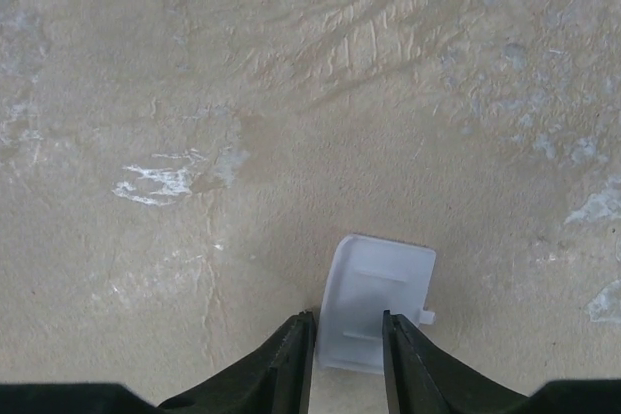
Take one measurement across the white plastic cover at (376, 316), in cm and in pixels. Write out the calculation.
Physical size ≈ 4.8 cm
Endpoints: (369, 372), (387, 241)
Size in pixels = √((387 - 369)² + (372 - 241)²) = 132 px
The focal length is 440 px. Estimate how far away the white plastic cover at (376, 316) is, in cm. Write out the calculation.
Distance = focal length · physical size / size in pixels = 440 · 4.8 / 132 = 16.0 cm
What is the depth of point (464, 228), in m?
0.151
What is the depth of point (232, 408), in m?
0.068
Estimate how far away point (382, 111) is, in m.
0.142
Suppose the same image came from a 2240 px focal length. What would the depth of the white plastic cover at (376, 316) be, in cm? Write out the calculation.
Distance = focal length · physical size / size in pixels = 2240 · 4.8 / 132 = 81.5 cm
